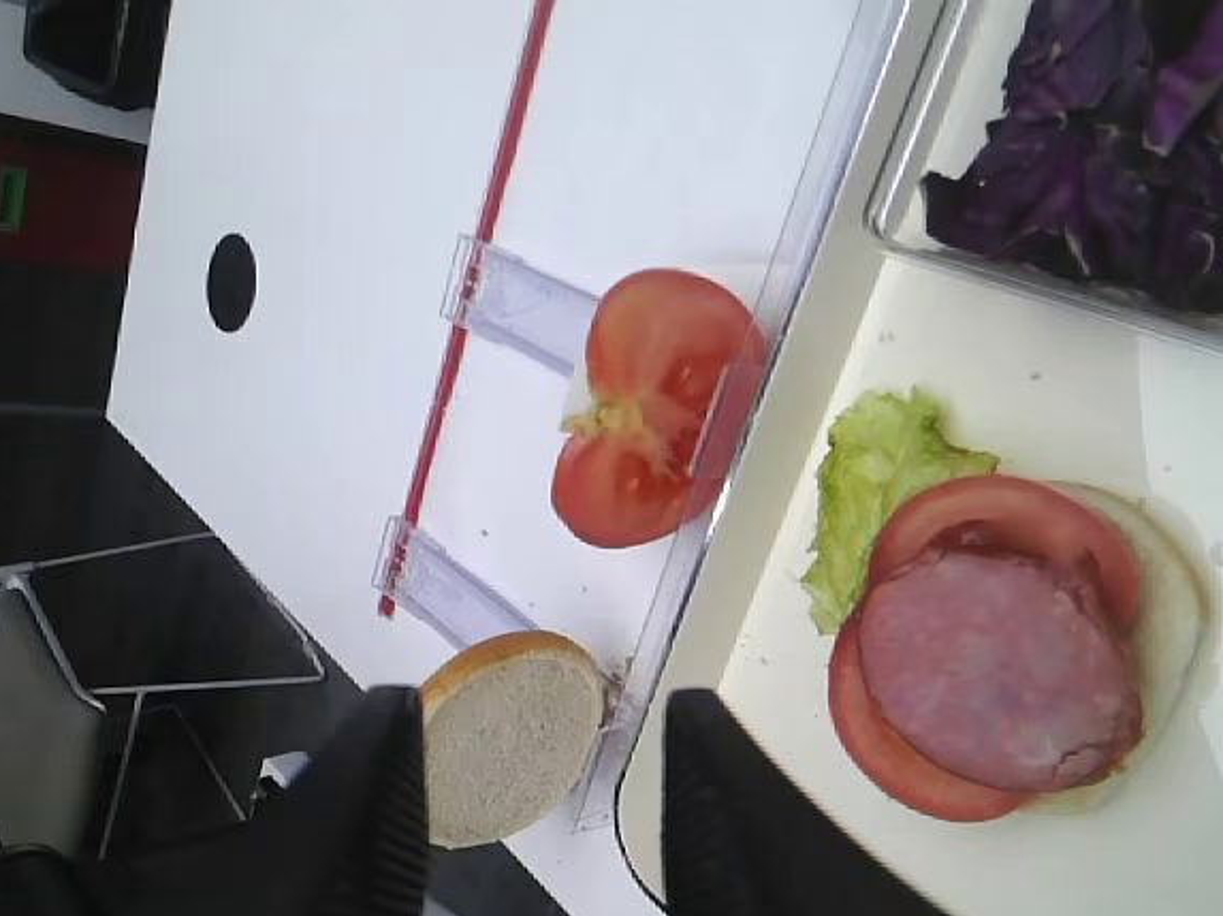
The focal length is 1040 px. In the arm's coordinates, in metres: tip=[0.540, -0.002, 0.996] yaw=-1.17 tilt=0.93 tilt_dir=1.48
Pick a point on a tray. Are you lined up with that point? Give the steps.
Tray: pixel (1106, 895)
Where the gripper would land if lowered straight down: (1184, 631)
Gap right in the picture ≈ -0.022 m
Gap up in the picture ≈ -0.072 m
Picture right, in the arm's axes = (cos(yaw), sin(yaw)) = (cos(-1.17), sin(-1.17)) = (0.390, -0.921)
Picture up, in the arm's axes = (-sin(yaw), cos(yaw)) = (0.921, 0.390)
Move = gap right × picture right + gap up × picture up = -0.022 × (0.390, -0.921) + (-0.072) × (0.921, 0.390) = (-0.075, -0.008) m
Target = tip + move = (0.540, -0.002) + (-0.075, -0.008) = (0.465, -0.010) m
Length of the move = √((-0.075)² + (-0.008)²) = 0.075 m
Lined up (within 0.02 m)? 0.075 ≥ 0.02, so no
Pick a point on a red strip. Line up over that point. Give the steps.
Red strip: pixel (523, 86)
Where the gripper would land if lowered straight down: (1184, 631)
Gap right in the picture ≈ -0.245 m
Gap up in the picture ≈ 0.201 m
Picture right, in the arm's axes = (cos(yaw), sin(yaw)) = (cos(-1.17), sin(-1.17)) = (0.390, -0.921)
Picture up, in the arm's axes = (-sin(yaw), cos(yaw)) = (0.921, 0.390)
Move = gap right × picture right + gap up × picture up = -0.245 × (0.390, -0.921) + 0.201 × (0.921, 0.390) = (0.090, 0.304) m
Target = tip + move = (0.540, -0.002) + (0.090, 0.304) = (0.630, 0.302) m
Length of the move = √(0.090² + 0.304²) = 0.317 m
Lined up already (within 0.02 m)? 0.317 ≥ 0.02, so no
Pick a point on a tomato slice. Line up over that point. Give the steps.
Tomato slice: pixel (664, 336)
Where the gripper would land if lowered straight down: (1184, 631)
Gap right in the picture ≈ -0.132 m
Gap up in the picture ≈ 0.082 m
Picture right, in the arm's axes = (cos(yaw), sin(yaw)) = (cos(-1.17), sin(-1.17)) = (0.390, -0.921)
Picture up, in the arm's axes = (-sin(yaw), cos(yaw)) = (0.921, 0.390)
Move = gap right × picture right + gap up × picture up = -0.132 × (0.390, -0.921) + 0.082 × (0.921, 0.390) = (0.024, 0.154) m
Target = tip + move = (0.540, -0.002) + (0.024, 0.154) = (0.564, 0.152) m
Length of the move = √(0.024² + 0.154²) = 0.156 m
Lined up already (within 0.02 m)? 0.156 ≥ 0.02, so no
